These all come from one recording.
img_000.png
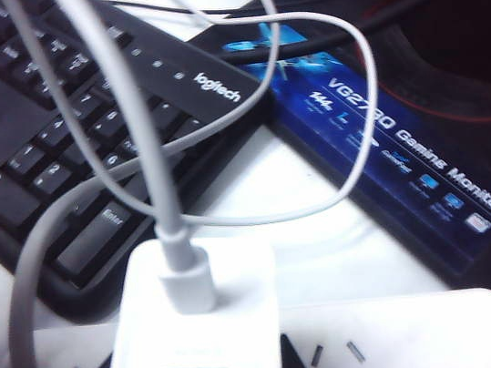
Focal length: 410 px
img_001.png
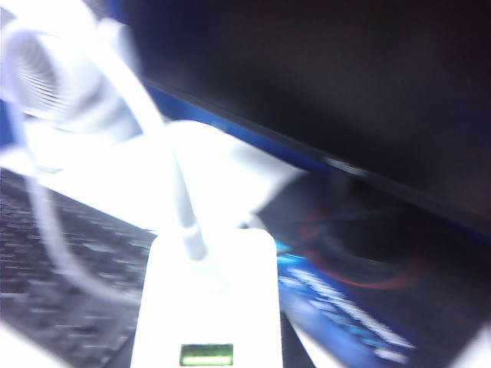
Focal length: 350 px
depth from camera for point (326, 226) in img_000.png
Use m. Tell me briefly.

Roughly 0.207 m.

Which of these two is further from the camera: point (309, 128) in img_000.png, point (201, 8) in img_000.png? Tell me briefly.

Point (201, 8) in img_000.png, by depth.

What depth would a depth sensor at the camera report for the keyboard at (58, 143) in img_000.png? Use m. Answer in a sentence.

The camera is 0.200 m from the keyboard at (58, 143) in img_000.png.

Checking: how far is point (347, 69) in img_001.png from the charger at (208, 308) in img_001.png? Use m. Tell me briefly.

Around 0.215 m, point to point.

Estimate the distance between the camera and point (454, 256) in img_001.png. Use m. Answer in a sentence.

It's 0.360 m away.

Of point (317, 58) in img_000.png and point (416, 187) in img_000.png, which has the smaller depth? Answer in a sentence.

Point (416, 187) in img_000.png is in front.

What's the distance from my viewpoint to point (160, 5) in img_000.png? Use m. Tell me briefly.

Maybe 0.304 m.

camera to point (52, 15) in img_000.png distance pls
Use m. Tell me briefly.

Close to 0.243 m.

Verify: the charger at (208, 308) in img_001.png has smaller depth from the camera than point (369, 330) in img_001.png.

yes

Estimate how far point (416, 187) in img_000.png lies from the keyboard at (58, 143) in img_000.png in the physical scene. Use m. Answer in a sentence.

That's roughly 0.176 m.

